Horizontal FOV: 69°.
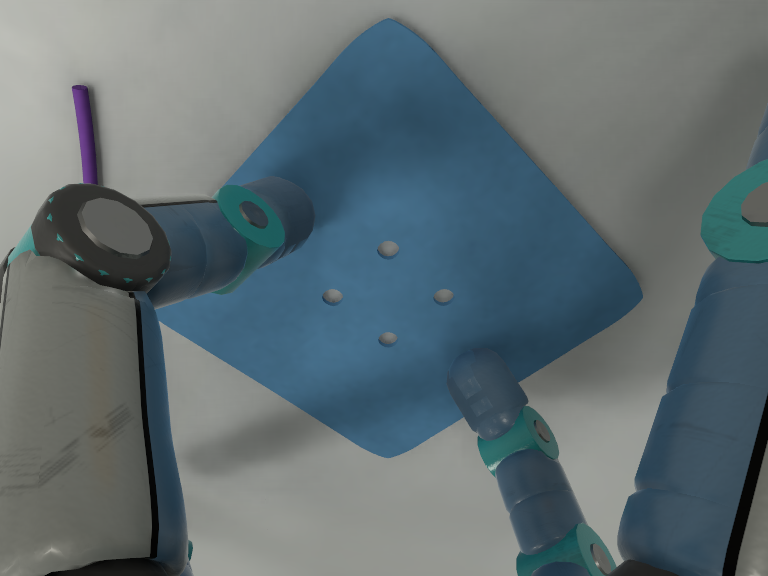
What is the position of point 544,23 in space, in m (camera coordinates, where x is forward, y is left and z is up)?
(0.098, -0.028, 0.047)

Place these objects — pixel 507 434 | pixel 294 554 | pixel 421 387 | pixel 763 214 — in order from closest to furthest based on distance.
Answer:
pixel 763 214 → pixel 507 434 → pixel 421 387 → pixel 294 554

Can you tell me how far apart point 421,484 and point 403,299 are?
0.246 feet

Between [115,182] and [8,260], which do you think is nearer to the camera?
[8,260]

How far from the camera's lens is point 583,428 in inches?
6.30

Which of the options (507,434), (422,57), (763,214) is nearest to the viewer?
(763,214)

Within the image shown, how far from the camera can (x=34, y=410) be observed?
0.049 metres

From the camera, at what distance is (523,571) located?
11.1 cm

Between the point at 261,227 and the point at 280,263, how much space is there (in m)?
0.035

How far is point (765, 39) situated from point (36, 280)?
0.120 meters

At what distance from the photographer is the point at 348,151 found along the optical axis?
11.0 cm

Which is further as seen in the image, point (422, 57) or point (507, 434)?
point (507, 434)

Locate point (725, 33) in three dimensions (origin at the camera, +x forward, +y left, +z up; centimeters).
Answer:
(9.8, -6.1, 4.5)

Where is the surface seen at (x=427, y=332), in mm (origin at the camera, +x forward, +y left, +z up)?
(137, -11, -11)

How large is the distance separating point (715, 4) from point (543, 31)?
29 mm

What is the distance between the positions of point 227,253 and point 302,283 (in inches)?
1.82

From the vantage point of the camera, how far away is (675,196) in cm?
11.7

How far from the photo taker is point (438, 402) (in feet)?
0.497

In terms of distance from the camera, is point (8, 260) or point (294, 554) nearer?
point (8, 260)

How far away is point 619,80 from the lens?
0.339ft

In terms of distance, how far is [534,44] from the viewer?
100 mm

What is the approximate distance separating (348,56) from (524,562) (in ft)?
0.341

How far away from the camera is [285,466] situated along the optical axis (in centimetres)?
17.1
